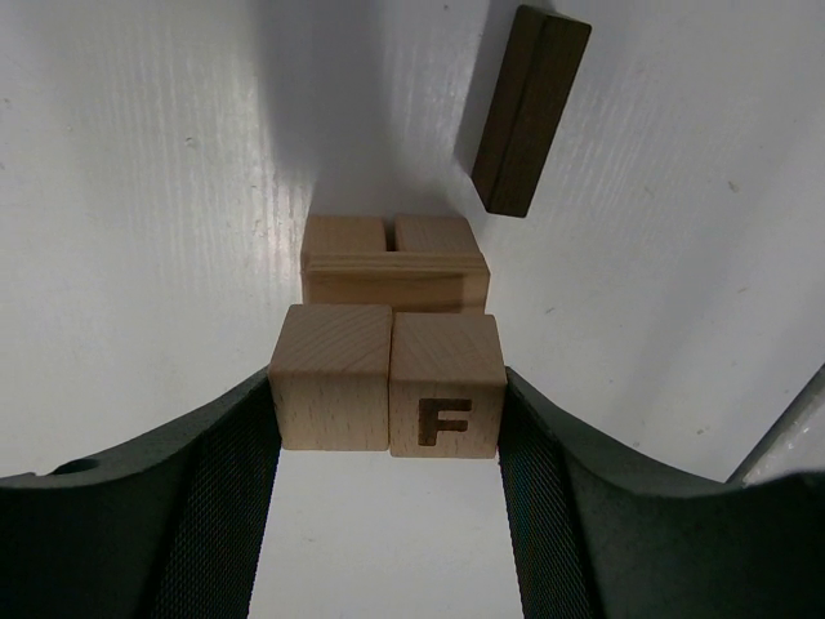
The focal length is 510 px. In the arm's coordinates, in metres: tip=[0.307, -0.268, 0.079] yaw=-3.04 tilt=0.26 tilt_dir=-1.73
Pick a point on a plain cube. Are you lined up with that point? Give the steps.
Plain cube: at (330, 357)
Going straight down, the gripper lands at: (390, 372)
Offset right in the image ≈ -0.015 m
Offset up in the image ≈ 0.018 m
Image right, in the arm's axes = (cos(yaw), sin(yaw)) = (cos(-3.04), sin(-3.04)) = (-0.995, -0.101)
Image up, in the arm's axes = (-sin(yaw), cos(yaw)) = (0.101, -0.995)
Move = offset right × image right + offset up × image up = -0.015 × (-0.995, -0.101) + 0.018 × (0.101, -0.995) = (0.017, -0.016) m
New position = tip + move = (0.307, -0.268) + (0.017, -0.016) = (0.324, -0.284) m
Length of the move = √(0.017² + (-0.016)²) = 0.023 m
Lined up (within 0.02 m)? 0.023 ≥ 0.02, so no
